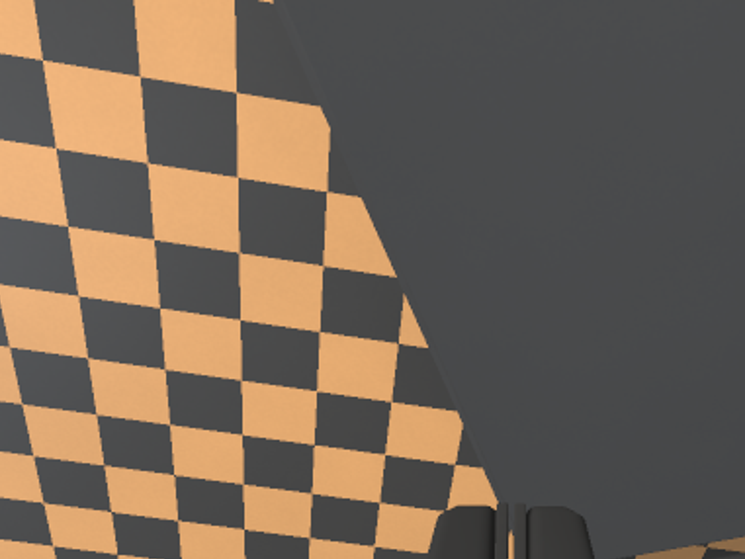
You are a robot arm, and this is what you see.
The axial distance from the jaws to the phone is 53 millimetres.
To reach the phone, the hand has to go right.
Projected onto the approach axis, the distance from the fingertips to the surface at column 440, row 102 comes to 54 millimetres.
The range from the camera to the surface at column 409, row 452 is 181 millimetres.
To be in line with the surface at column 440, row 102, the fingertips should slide 11 millimetres left.
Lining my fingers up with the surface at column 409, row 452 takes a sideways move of 21 millimetres left.
